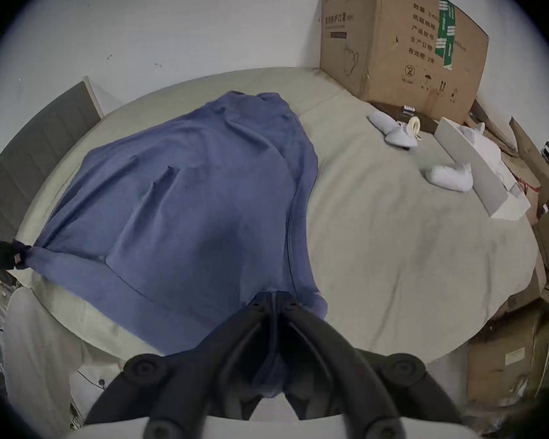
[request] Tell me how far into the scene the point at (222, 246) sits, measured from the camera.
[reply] 17.4cm.
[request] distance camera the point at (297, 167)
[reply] 22.7cm.
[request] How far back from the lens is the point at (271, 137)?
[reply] 26.4cm.
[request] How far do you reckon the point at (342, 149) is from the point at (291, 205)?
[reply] 15.5cm.
